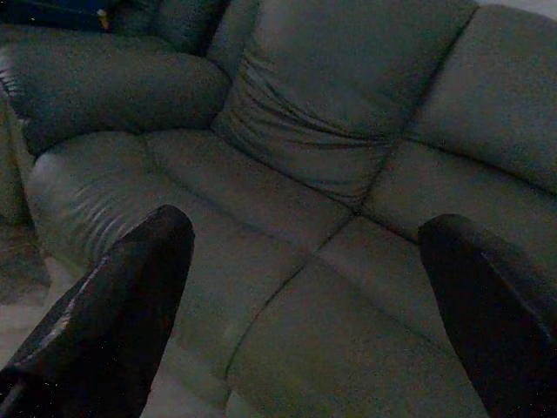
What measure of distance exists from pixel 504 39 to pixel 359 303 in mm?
625

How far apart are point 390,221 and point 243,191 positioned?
34.3cm

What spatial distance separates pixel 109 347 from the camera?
0.058 metres

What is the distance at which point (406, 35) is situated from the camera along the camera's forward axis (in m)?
0.769

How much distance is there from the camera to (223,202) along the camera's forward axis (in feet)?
2.240

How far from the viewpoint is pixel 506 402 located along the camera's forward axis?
6.6 cm

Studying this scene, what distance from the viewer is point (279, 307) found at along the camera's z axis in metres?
0.501

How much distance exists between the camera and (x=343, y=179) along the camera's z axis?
83.6cm

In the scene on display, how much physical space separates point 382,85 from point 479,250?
0.805m

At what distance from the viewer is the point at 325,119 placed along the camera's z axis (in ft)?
2.740

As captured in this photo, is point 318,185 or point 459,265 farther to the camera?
point 318,185

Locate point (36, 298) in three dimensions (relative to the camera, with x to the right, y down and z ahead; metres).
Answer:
(-0.572, 0.219, 0.833)

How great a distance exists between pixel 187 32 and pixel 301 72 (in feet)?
1.497

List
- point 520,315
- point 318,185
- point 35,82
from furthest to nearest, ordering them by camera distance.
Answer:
1. point 318,185
2. point 35,82
3. point 520,315

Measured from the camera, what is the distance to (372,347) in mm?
490

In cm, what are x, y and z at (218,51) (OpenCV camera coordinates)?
(-16.9, -43.6, 99.6)

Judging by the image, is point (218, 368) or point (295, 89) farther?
point (295, 89)

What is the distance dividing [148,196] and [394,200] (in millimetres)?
529

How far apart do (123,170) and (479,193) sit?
2.355 ft

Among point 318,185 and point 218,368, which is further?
point 318,185

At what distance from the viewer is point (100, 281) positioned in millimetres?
64

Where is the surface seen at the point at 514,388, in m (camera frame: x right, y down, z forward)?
(0.043, 0.033, 0.064)

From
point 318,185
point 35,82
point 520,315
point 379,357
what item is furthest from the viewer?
point 318,185
